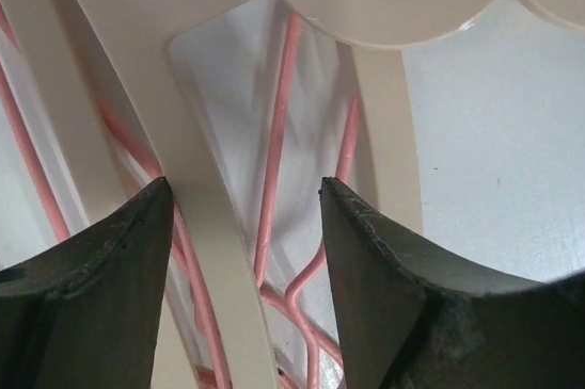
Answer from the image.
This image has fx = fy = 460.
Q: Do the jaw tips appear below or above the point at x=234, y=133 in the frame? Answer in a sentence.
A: In the frame, the jaw tips are below the point at x=234, y=133.
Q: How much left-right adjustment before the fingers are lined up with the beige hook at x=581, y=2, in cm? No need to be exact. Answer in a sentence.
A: For the fingers to line up with the beige hook at x=581, y=2, the hand should shift 10 cm right.
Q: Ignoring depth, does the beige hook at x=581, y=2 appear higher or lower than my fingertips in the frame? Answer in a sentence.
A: In the frame, the beige hook at x=581, y=2 appears higher than the fingertips.
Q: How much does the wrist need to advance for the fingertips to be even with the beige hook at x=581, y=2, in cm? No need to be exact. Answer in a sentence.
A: The along-axis distance from the fingertips to the beige hook at x=581, y=2 works out to 4 cm.
